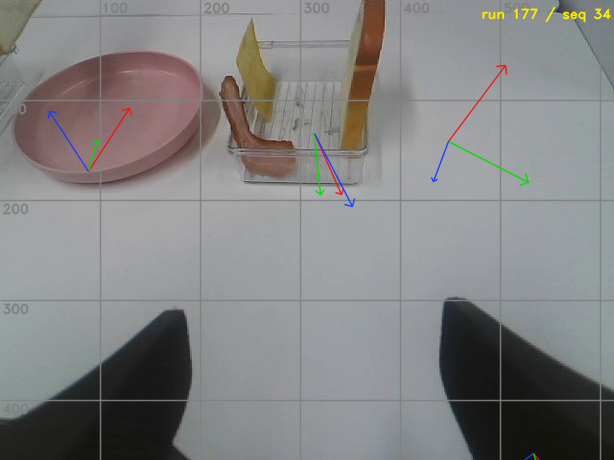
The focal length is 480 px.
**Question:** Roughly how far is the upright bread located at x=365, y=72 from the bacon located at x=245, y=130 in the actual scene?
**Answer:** 5.0 in

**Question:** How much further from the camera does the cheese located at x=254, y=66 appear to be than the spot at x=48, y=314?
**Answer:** 4.9 in

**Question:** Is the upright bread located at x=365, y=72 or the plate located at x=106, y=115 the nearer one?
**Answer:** the upright bread

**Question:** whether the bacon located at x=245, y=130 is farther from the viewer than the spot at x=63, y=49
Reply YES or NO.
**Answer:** NO

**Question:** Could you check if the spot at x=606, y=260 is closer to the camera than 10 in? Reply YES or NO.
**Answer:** NO

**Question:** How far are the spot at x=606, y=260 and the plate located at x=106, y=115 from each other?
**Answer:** 20.7 in

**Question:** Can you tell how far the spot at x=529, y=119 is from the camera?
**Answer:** 20.5 in

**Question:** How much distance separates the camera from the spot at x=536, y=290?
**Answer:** 15.2 in

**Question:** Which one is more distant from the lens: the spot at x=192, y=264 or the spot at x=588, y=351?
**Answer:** the spot at x=192, y=264

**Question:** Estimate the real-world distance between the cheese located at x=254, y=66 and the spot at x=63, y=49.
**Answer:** 12.4 in

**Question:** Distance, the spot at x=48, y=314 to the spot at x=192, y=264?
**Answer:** 4.8 in

